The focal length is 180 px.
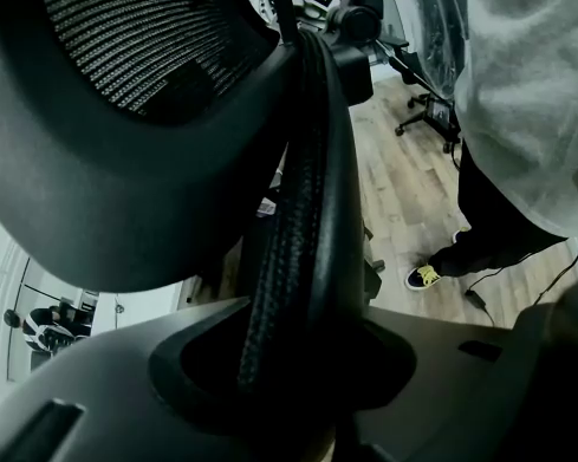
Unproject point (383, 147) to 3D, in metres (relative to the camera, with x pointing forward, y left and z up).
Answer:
(1.178, -0.725, 0.616)

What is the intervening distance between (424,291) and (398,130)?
1.12m

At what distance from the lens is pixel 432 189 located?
0.92 metres

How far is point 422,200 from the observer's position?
92.9 centimetres

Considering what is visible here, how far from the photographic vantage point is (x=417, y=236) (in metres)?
0.89

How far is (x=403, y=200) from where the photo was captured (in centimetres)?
99.0

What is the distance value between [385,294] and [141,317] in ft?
3.65

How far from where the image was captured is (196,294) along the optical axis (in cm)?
152.6

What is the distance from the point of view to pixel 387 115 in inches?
49.99

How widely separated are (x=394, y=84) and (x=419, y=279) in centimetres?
190.1

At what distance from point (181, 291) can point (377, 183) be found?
1218 mm

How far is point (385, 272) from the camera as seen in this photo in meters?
0.91

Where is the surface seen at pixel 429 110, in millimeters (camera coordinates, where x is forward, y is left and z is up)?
(982, -1091, 874)

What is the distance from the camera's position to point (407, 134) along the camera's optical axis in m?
1.12

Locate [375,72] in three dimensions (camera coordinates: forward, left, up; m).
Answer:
(1.538, -1.070, 1.843)

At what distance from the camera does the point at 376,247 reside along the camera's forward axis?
3.234 feet

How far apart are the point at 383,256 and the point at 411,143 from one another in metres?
0.86
